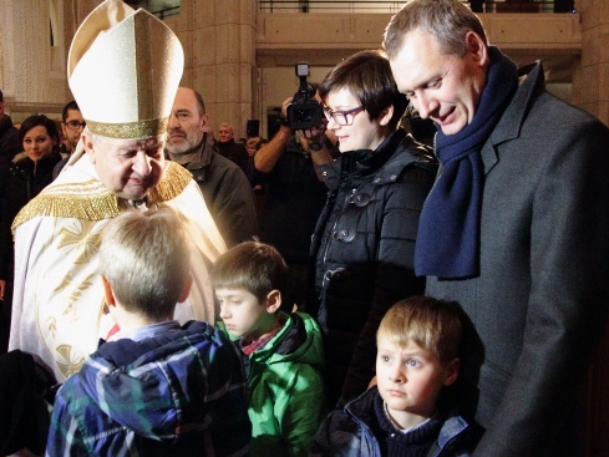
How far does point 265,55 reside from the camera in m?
17.3

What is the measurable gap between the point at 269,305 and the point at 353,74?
0.66 metres

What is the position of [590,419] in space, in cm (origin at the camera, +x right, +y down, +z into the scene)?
(121, 81, 297)

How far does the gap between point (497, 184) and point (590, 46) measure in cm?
1691

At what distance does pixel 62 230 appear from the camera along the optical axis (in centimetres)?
184

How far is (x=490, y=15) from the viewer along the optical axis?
54.6ft

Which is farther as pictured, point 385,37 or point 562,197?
point 385,37

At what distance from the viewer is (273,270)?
6.17 feet

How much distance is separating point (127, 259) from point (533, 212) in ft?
2.65

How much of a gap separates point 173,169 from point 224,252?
0.31 metres

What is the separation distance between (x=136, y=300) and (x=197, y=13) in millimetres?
16333

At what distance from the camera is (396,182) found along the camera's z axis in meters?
1.81

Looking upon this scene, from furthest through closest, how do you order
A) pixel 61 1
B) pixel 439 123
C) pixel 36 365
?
pixel 61 1 > pixel 36 365 > pixel 439 123

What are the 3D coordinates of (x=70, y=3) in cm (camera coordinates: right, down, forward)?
(-560, -539, 1691)

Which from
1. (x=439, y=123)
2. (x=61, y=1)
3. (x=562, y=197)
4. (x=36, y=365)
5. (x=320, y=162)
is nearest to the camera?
(x=562, y=197)

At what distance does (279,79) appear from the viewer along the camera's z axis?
19753mm

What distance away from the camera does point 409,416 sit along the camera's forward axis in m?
1.55

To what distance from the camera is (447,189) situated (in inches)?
55.0

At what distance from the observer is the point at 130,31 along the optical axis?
180 centimetres

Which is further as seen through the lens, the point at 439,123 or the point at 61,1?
the point at 61,1

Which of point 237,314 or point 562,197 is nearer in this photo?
point 562,197

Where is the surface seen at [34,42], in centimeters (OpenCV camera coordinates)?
(-544, -374, 1426)

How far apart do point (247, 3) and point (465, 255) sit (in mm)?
15849
